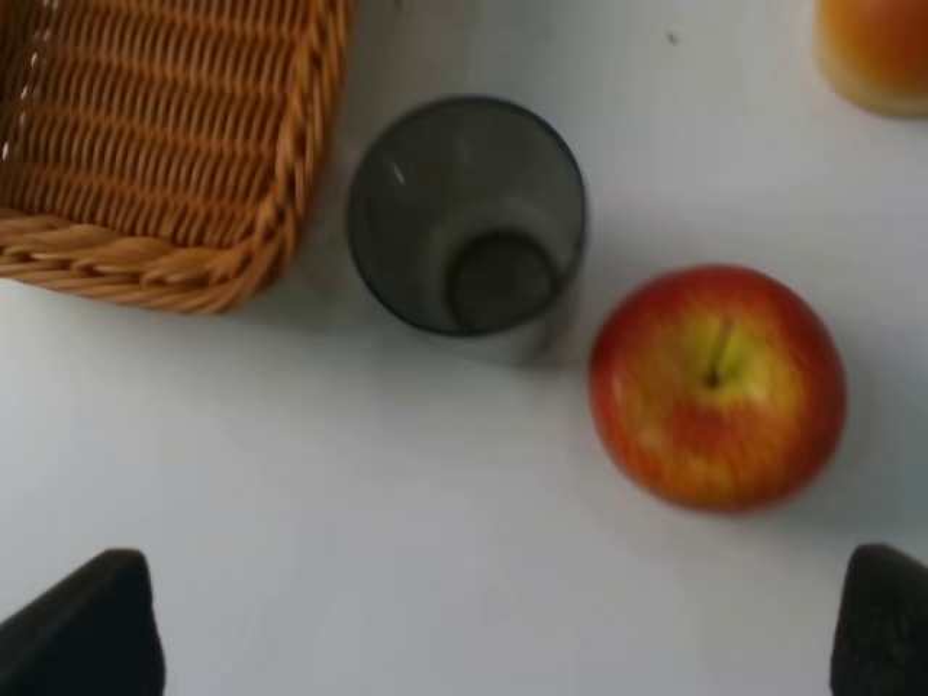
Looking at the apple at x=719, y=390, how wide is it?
about 2.9 inches

